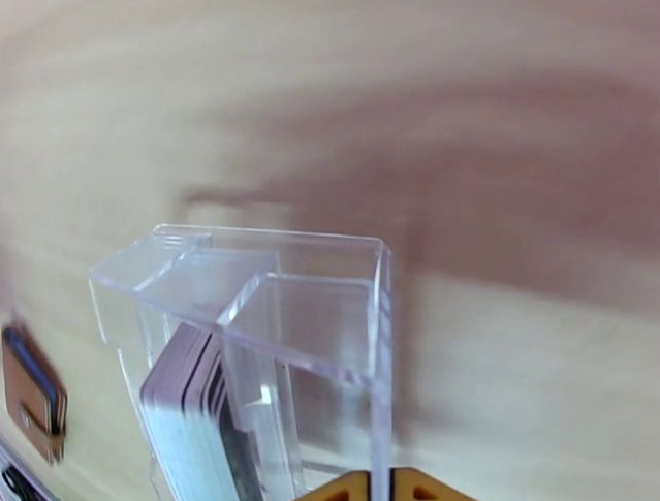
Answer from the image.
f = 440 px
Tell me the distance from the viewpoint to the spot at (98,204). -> 18.7 cm
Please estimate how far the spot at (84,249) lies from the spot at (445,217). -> 17.8 cm
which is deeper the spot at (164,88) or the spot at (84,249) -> The spot at (84,249)
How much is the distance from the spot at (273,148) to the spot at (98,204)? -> 10.3 cm
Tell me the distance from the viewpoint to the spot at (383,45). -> 12.5 cm
